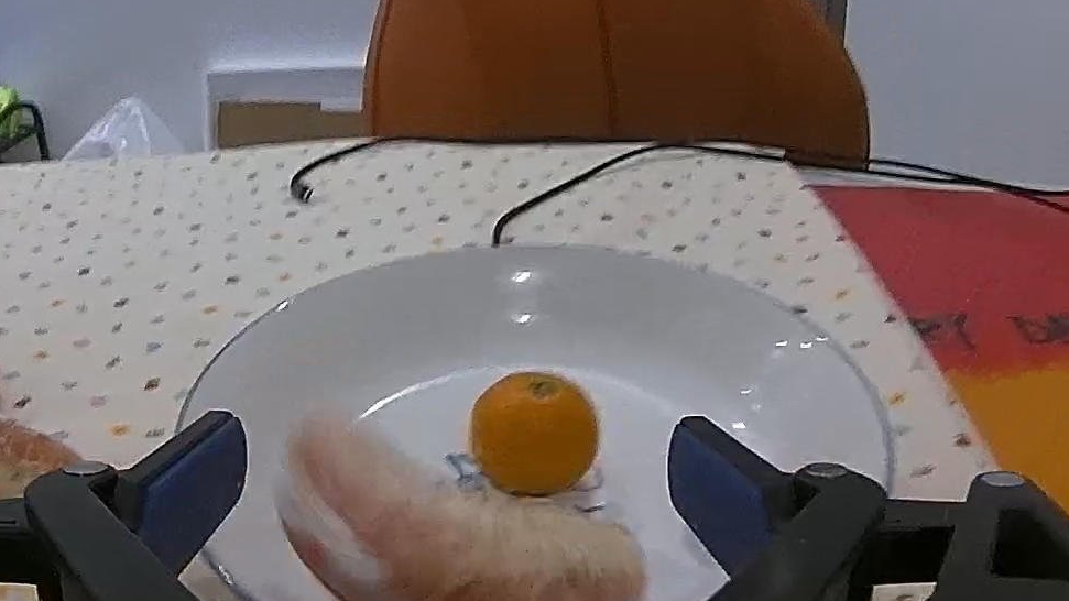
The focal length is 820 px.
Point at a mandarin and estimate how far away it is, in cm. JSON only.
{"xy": [532, 430], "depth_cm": 23.8}
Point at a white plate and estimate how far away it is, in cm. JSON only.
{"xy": [761, 340], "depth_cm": 27.1}
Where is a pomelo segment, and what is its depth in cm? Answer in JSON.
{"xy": [464, 555], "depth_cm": 11.6}
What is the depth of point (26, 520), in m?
0.080
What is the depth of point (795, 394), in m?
0.247
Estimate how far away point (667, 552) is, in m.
0.217
